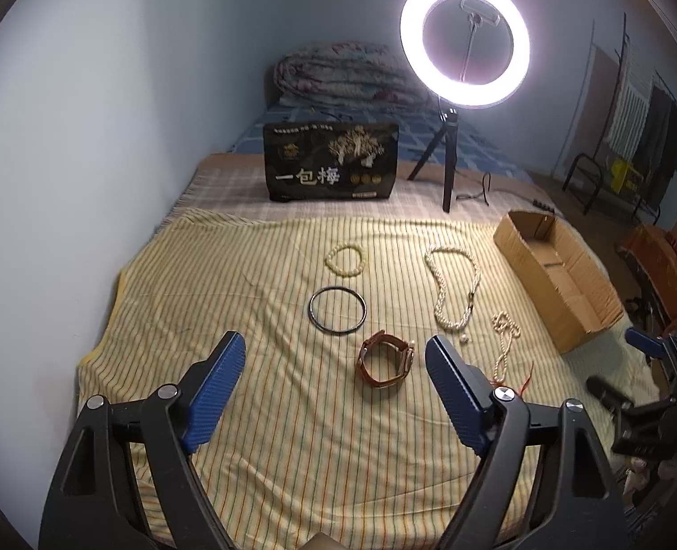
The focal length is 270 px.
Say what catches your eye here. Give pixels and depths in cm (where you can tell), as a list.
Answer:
- thick pearl necklace [453, 288]
- dark metal bangle [338, 310]
- brown leather watch [385, 364]: 28.9 cm
- cream bead bracelet [346, 259]
- open cardboard box [554, 272]
- thin bead strand [505, 339]

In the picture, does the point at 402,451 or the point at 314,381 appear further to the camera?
the point at 314,381

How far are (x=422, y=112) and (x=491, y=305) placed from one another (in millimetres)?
1188

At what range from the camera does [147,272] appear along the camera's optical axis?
0.332 metres

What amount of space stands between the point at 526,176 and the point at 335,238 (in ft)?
2.606

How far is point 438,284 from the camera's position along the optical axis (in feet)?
1.205

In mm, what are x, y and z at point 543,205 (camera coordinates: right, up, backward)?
(547, 177, -566)

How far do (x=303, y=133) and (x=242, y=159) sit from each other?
252mm

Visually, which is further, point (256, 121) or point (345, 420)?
point (256, 121)

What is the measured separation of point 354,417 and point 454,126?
508mm

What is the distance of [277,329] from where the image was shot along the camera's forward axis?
0.305 meters

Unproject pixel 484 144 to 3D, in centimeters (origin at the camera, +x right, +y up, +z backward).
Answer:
(62.6, 54.5, -95.3)

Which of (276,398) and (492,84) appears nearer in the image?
(276,398)

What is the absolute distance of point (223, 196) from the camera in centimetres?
48.7

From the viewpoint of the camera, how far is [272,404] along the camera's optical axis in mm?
248

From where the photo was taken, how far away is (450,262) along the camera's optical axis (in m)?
0.404

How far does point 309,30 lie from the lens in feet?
3.407

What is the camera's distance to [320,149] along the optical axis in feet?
1.421
